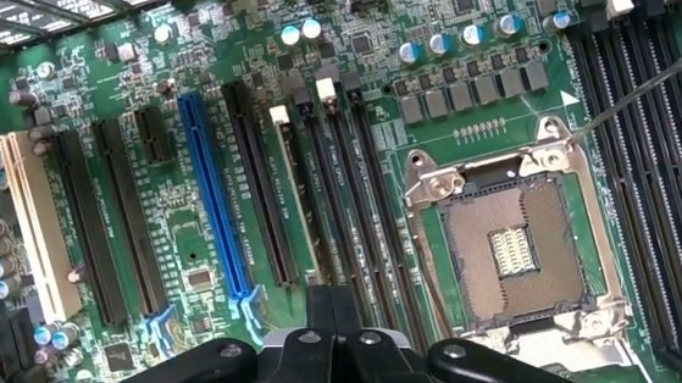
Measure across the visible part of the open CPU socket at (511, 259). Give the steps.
Actual span: about 7.8 cm
Edge pixels: (426, 281), (609, 235)
Span in pixels = sqrt((609 - 426)^2 + (281 - 235)^2) = 189 px
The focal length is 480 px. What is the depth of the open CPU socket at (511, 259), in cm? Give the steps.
Distance from the camera = focal length * actual span / span in pixels = 480 * 7.8 / 189 = 19.8 cm
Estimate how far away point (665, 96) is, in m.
0.194
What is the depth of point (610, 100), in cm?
19.5
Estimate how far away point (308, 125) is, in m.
0.205
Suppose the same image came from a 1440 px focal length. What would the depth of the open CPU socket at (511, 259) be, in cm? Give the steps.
Distance from the camera = focal length * actual span / span in pixels = 1440 * 7.8 / 189 = 59.4 cm
